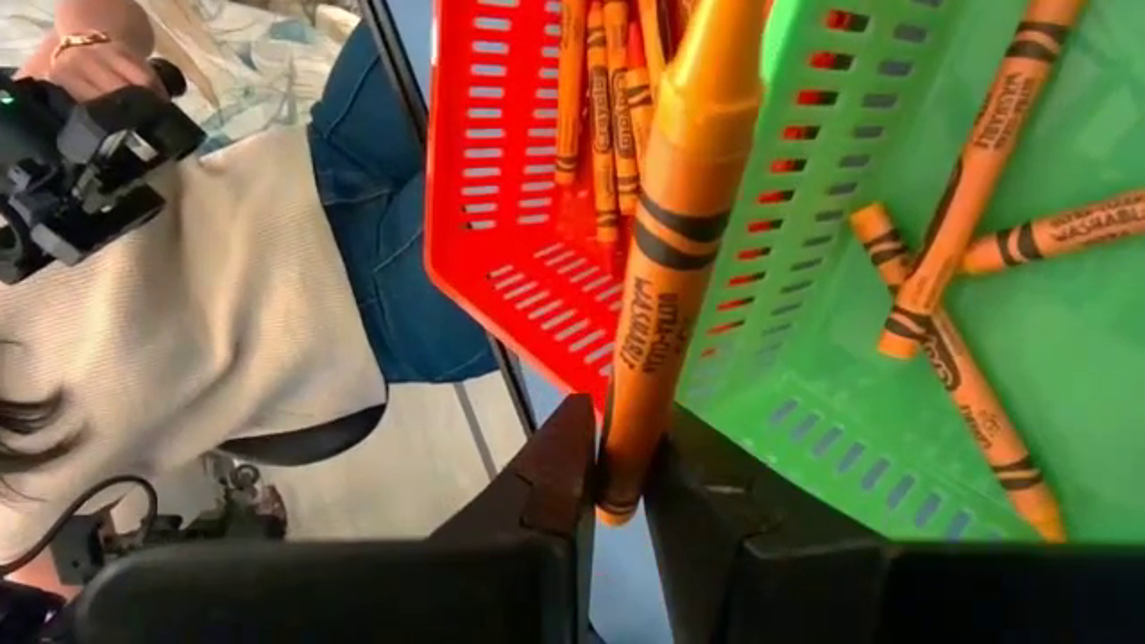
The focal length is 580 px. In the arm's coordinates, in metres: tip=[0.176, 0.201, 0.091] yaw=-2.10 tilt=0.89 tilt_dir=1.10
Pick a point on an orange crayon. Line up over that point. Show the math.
Orange crayon: at (1054, 229)
Where the gripper would land: (853, 310)
Offset right in the picture ≈ 0.039 m
Offset up in the picture ≈ 0.031 m
Picture right, in the arm's axes = (cos(yaw), sin(yaw)) = (cos(-2.10), sin(-2.10)) = (-0.505, -0.863)
Picture up, in the arm's axes = (-sin(yaw), cos(yaw)) = (0.863, -0.505)
Move = offset right × picture right + offset up × picture up = 0.039 × (-0.505, -0.863) + 0.031 × (0.863, -0.505) = (0.007, -0.049) m
Target = tip + move = (0.176, 0.201) + (0.007, -0.049) = (0.183, 0.152) m
Length of the move = √(0.007² + (-0.049)²) = 0.049 m
Lined up to begin with (within 0.02 m)? 0.049 ≥ 0.02, so no
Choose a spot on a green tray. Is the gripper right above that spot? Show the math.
Green tray: at (841, 383)
Where the gripper would land: (853, 310)
Offset right in the picture ≈ 0.001 m
Offset up in the picture ≈ -0.022 m
Picture right, in the arm's axes = (cos(yaw), sin(yaw)) = (cos(-2.10), sin(-2.10)) = (-0.505, -0.863)
Picture up, in the arm's axes = (-sin(yaw), cos(yaw)) = (0.863, -0.505)
Move = offset right × picture right + offset up × picture up = 0.001 × (-0.505, -0.863) + (-0.022) × (0.863, -0.505) = (-0.019, 0.010) m
Target = tip + move = (0.176, 0.201) + (-0.019, 0.010) = (0.157, 0.211) m
Length of the move = √((-0.019)² + 0.010²) = 0.021 m
Lined up (within 0.02 m)? 0.021 ≥ 0.02, so no
